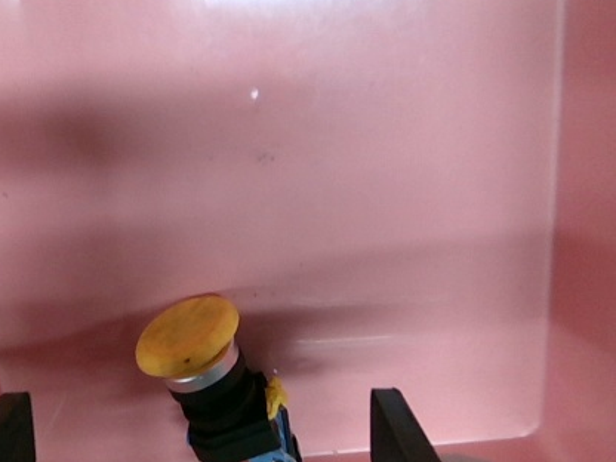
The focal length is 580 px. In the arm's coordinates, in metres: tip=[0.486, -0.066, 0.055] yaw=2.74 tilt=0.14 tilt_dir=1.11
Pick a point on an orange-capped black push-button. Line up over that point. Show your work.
Orange-capped black push-button: pixel (208, 407)
Where the gripper would land: (208, 349)
Gap right in the image ≈ -0.001 m
Gap up in the image ≈ -0.023 m
Image right, in the arm's axes = (cos(yaw), sin(yaw)) = (cos(2.74), sin(2.74)) = (-0.920, 0.391)
Image up, in the arm's axes = (-sin(yaw), cos(yaw)) = (-0.391, -0.920)
Move = gap right × image right + gap up × image up = -0.001 × (-0.920, 0.391) + (-0.023) × (-0.391, -0.920) = (0.010, 0.021) m
New position = tip + move = (0.486, -0.066) + (0.010, 0.021) = (0.496, -0.045) m
Length of the move = √(0.010² + 0.021²) = 0.023 m
Lined up to begin with (within 0.02 m)? 0.023 ≥ 0.02, so no
